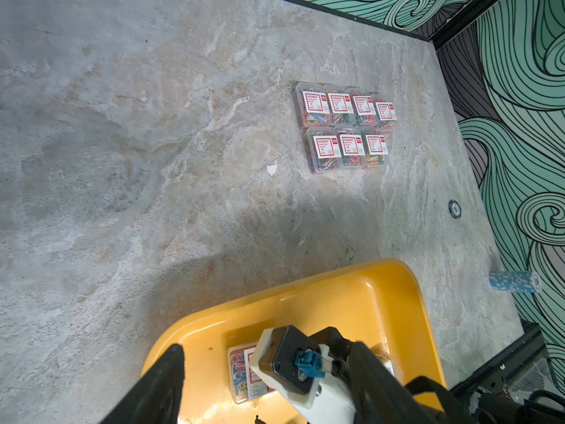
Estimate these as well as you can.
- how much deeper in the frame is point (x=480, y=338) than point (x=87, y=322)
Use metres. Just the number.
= 0.265
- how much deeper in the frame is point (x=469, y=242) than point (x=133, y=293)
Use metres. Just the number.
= 0.292
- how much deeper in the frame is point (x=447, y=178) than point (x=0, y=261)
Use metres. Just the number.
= 0.350
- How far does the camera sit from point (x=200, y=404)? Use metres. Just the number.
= 0.250
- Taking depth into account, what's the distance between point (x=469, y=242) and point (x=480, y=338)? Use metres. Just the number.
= 0.178
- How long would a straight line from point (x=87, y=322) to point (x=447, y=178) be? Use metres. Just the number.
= 0.672
